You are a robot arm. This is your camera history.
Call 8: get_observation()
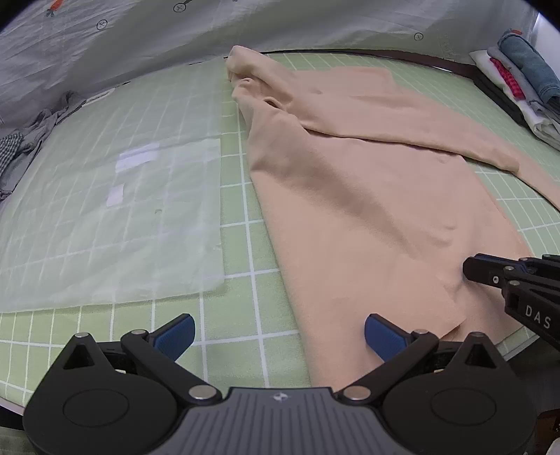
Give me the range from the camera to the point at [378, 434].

4.4 centimeters

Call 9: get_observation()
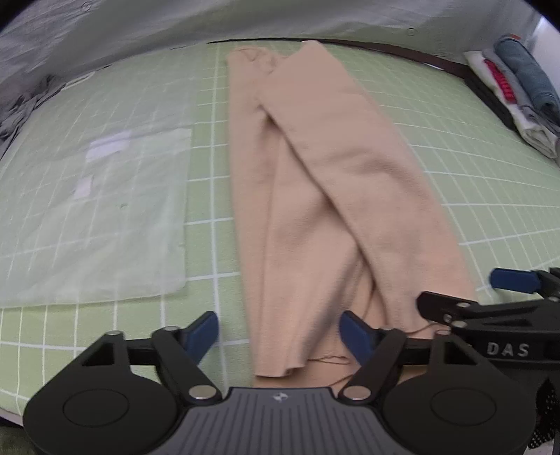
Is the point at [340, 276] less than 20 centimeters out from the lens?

Yes

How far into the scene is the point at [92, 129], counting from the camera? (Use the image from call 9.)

25.8 centimeters

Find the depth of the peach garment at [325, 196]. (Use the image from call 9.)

18.9 centimeters

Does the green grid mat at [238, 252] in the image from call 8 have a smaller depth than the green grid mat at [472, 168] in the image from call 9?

Yes

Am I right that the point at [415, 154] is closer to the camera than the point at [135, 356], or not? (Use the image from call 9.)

No

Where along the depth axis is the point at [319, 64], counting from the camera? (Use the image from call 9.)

25.5 centimeters

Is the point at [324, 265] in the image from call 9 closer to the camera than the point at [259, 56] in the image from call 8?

Yes

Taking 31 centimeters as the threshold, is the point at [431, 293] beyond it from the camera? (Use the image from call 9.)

No

